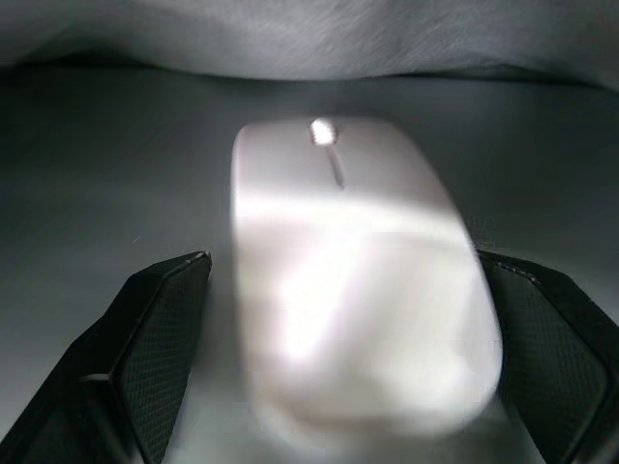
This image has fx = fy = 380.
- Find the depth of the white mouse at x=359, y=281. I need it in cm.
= 8.0
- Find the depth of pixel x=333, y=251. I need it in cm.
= 8.3
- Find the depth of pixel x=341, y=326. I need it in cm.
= 7.6
